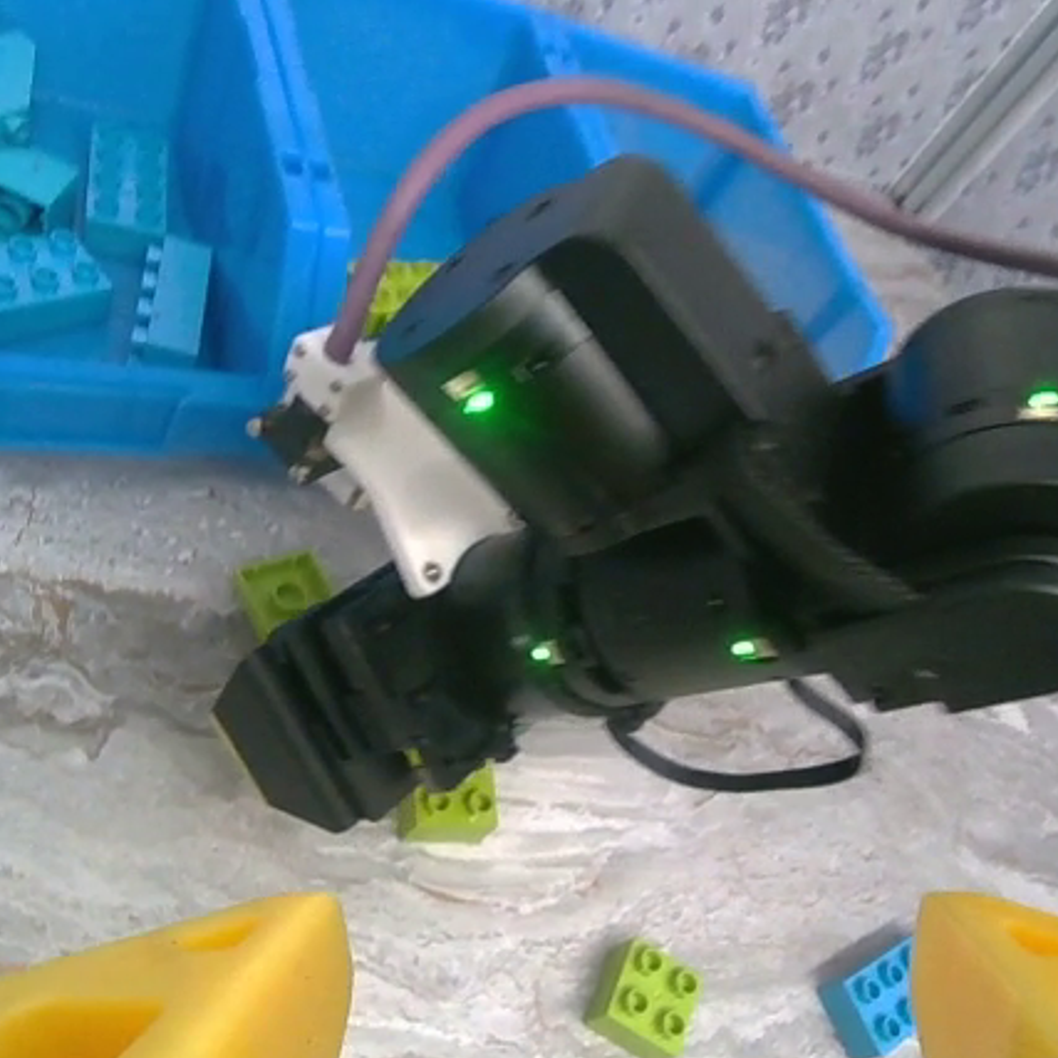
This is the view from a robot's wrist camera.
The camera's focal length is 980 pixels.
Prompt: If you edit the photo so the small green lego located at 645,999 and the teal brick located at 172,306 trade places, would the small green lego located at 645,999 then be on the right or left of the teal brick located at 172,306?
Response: left

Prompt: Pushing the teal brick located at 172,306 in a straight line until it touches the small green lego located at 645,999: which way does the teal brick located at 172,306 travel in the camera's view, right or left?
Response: right

